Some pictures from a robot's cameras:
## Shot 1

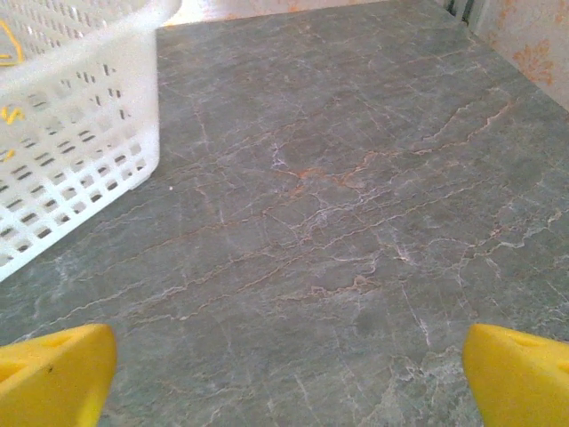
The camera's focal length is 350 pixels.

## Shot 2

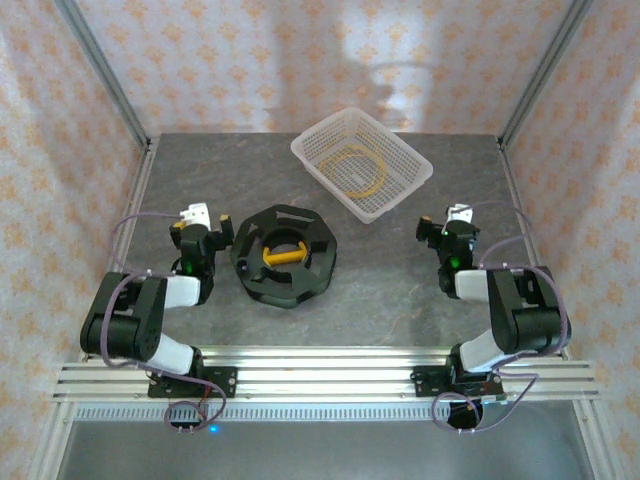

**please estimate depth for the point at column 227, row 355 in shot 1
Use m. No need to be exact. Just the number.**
0.15

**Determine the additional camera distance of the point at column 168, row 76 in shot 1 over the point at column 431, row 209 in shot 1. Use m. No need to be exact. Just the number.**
0.11

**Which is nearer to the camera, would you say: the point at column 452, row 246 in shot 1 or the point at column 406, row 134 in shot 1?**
point at column 452, row 246 in shot 1

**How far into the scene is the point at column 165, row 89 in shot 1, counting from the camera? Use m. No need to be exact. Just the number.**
0.29

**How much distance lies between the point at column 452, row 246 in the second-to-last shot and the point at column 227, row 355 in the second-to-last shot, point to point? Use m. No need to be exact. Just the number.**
0.13

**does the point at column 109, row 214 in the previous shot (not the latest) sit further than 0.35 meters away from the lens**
no

